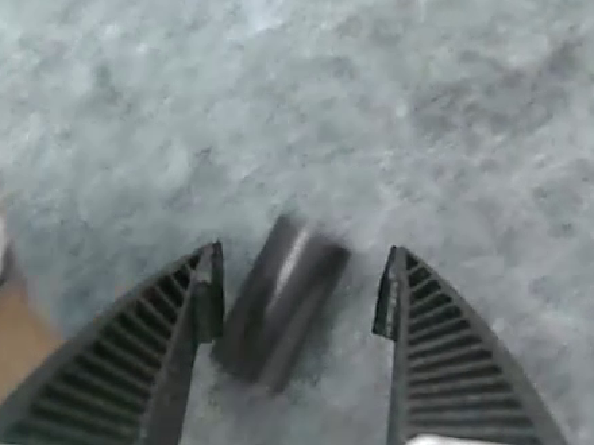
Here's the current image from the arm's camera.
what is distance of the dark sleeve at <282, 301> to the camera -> About 13.0 cm
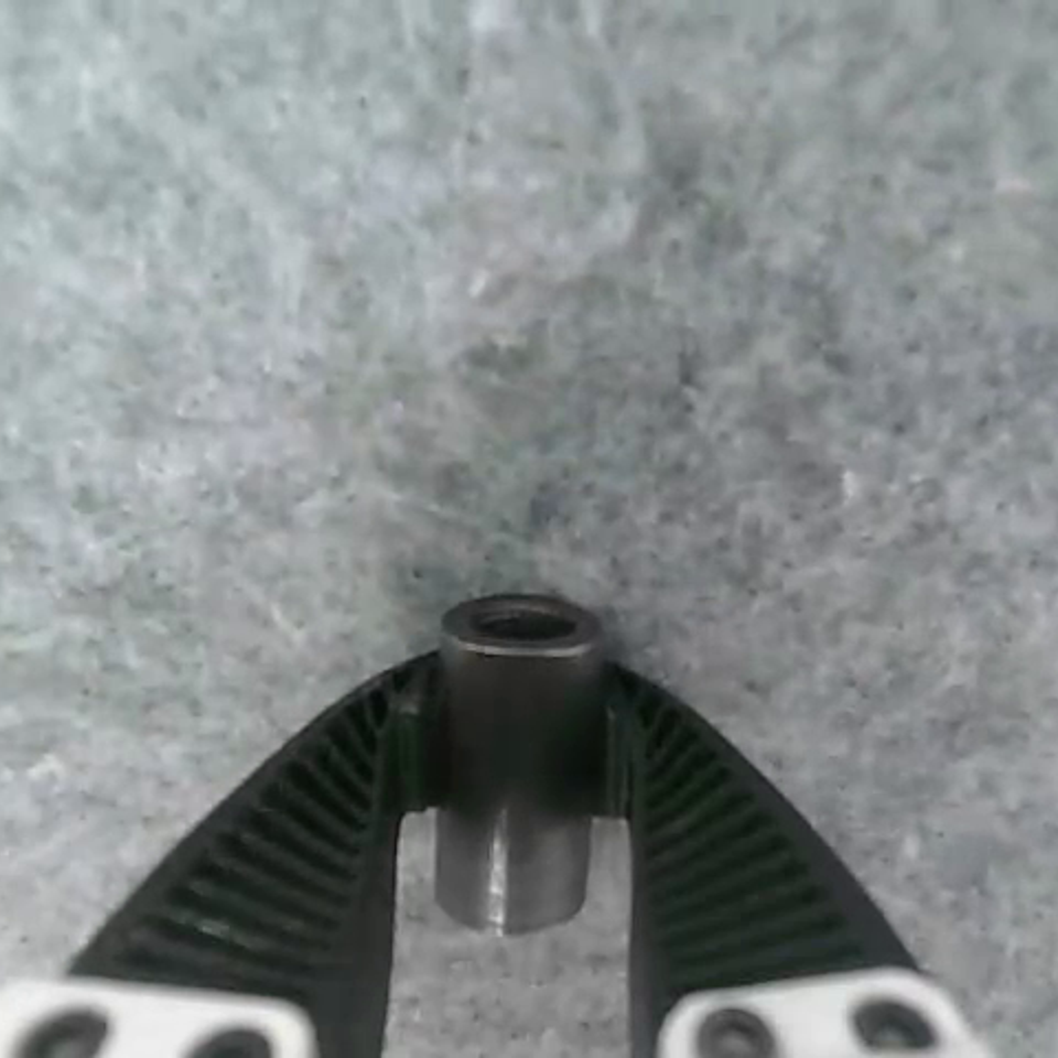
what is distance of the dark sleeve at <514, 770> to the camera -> About 10.8 cm
